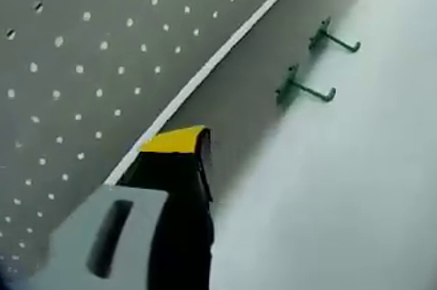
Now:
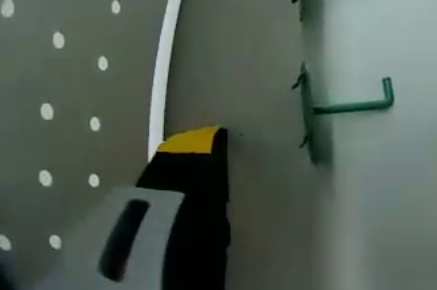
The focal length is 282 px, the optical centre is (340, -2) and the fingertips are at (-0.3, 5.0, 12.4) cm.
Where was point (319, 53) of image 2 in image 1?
[309, 65]
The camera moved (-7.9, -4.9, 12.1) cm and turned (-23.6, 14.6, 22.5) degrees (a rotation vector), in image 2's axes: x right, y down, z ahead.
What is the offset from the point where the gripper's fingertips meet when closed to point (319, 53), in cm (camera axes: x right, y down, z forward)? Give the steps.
Same point in image 1: (309, 65)
Lens distortion: small
Without the rotation = (309, 65) rotated by (23.6, -14.6, -22.5) degrees = (241, -28)
Shift in y = -28 - 53 = -81 px
Pixels from centre = -28 - (-2) = -26 px
Depth = (focal length · move down - pixels from centre · move ahead) / shift = (282 · (-4.9) - (-26) · 12.1) / (-81) = (-1381.8 - (-314.6)) / (-81) = -1067.2 / (-81) = 13.2 cm
Right of the camera = (x - centre x) · depth / focal length = (319 - 340) · 13.2 / 282 = -1.0 cm
Down from the camera = (y - centre y) · depth / focal length = (53 - (-2)) · 13.2 / 282 = 2.6 cm
From the fingertips = (right, down, depth) - fingertips = (-1.0, 2.6, 13.2) - (-0.3, 5.0, 12.4) = (-0.7, -2.4, 0.8) cm
If I closed now, would that point be between the fingertips? no
